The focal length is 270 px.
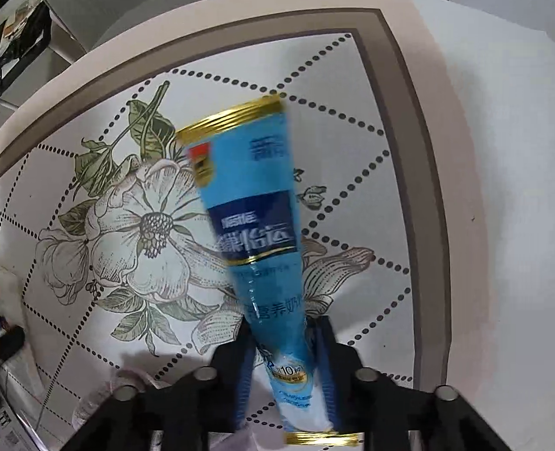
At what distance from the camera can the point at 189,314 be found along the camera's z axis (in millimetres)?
119

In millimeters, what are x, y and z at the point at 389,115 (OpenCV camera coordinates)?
(51, -53, 111)

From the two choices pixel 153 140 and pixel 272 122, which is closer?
pixel 272 122

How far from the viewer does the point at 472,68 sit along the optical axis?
106mm

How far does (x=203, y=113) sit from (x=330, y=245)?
8.4 cm

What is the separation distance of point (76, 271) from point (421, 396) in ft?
0.567

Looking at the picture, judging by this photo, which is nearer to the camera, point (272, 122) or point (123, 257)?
point (272, 122)

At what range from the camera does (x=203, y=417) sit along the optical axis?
5.8 cm

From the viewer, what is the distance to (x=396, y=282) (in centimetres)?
11.5

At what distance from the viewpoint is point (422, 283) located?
4.52 inches

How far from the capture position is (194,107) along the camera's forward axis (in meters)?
0.113

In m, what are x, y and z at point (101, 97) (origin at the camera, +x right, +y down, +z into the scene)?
(-0.098, -0.075, 0.114)

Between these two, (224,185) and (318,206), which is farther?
(318,206)

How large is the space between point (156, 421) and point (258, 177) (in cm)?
8.3

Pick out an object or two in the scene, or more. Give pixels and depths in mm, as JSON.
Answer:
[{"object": "table", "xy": [430, 142], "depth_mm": 110}, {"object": "blue pouch", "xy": [252, 202], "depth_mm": 85}]

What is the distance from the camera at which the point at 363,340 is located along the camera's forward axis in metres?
0.117

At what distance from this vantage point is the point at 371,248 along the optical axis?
115 mm

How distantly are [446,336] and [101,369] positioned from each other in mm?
208
